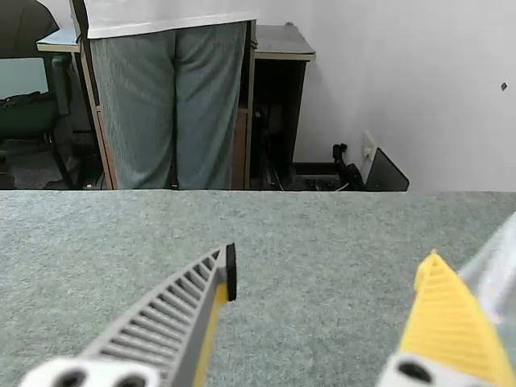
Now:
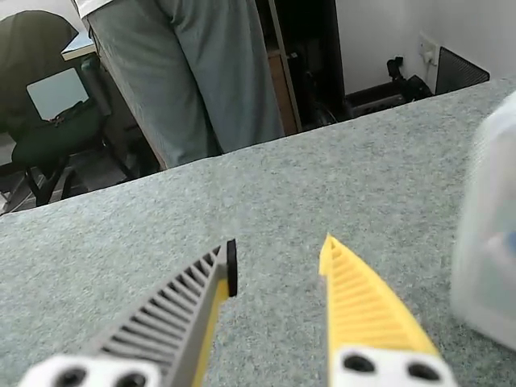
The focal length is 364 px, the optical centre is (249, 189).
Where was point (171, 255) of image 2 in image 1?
[115, 268]
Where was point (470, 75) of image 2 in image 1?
[395, 178]
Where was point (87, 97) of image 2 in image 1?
[46, 90]
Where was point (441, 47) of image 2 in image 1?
[378, 148]
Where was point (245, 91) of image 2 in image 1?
[210, 137]
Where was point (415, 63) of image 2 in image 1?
[355, 153]
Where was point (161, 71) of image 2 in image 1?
[140, 97]
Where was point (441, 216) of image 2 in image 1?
[344, 287]
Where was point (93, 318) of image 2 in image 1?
[26, 310]
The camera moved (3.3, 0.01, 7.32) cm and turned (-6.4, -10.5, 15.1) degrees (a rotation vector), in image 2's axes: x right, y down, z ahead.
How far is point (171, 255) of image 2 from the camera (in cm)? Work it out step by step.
In image 1: (115, 268)
Lens distortion: small
With the camera's turn undone = (115, 268) rotated by (6.4, 10.5, -15.1) degrees = (206, 246)
Disparity in x = 206 − 171 = 35 px
Pixels from centre = 206 − 249 = -43 px
Depth = (focal length × move right − pixels from centre × move ahead) ÷ disparity = (364 × 3.3 − (-43) × 7.32) ÷ 35 = (1201.2 − (-314.76)) ÷ 35 = 1515.96 ÷ 35 = 43.3 cm
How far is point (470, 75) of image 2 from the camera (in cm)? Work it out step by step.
In image 1: (395, 178)
Lens distortion: small
With the camera's turn undone = (395, 178) rotated by (6.4, 10.5, -15.1) degrees = (467, 83)
Disparity in y = 83 − 75 = 8 px, too small to triangulate
Depth by eye ≈ 121.3 cm
